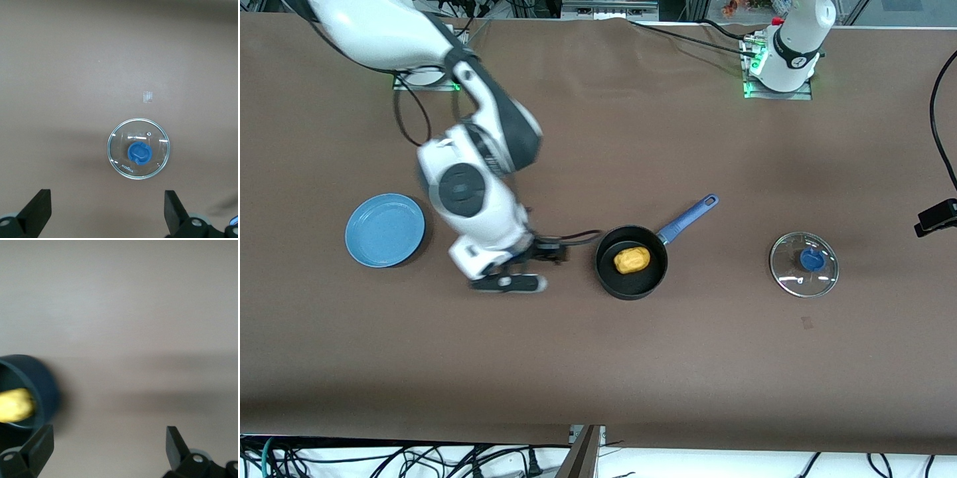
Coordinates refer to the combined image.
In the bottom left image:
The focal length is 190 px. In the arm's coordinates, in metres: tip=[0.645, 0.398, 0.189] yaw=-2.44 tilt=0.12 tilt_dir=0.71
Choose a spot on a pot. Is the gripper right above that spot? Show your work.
Pot: pixel (46, 384)
Spot straight below the gripper: (130, 380)
Gap right in the picture ≈ -0.138 m
Gap up in the picture ≈ 0.001 m
Picture right, in the arm's axes = (cos(yaw), sin(yaw)) = (cos(-2.44), sin(-2.44)) = (-0.764, -0.645)
Picture up, in the arm's axes = (-sin(yaw), cos(yaw)) = (0.645, -0.764)
Move = gap right · picture right + gap up · picture up = -0.138 · (-0.764, -0.645) + 0.001 · (0.645, -0.764) = (0.106, 0.088) m
Target = tip + move = (0.645, 0.398) + (0.106, 0.088) = (0.751, 0.486) m
Distance to move = √(0.106² + 0.088²) = 0.138 m
Lined up (within 0.02 m)? 0.138 ≥ 0.02, so no
